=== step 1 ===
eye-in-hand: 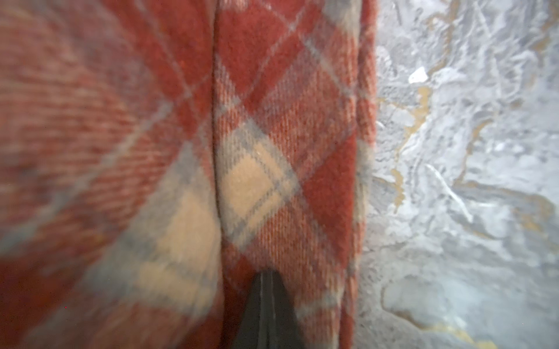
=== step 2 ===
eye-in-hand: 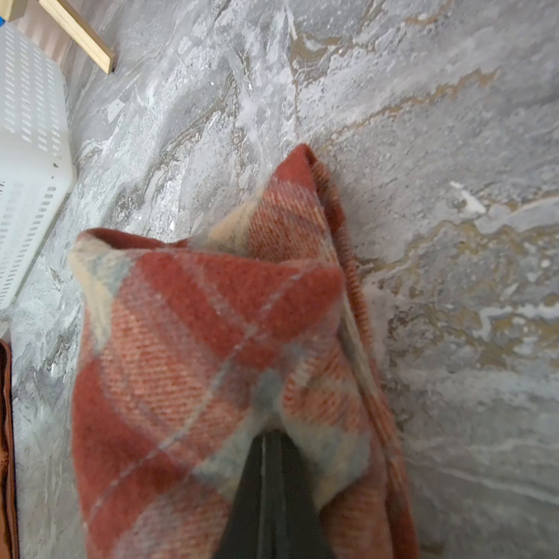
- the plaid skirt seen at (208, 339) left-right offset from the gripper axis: left 0.8 inches
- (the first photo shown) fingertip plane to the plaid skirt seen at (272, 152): 0.7 inches
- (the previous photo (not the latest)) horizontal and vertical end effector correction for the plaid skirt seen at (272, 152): right 0.0 inches, then up 2.2 inches
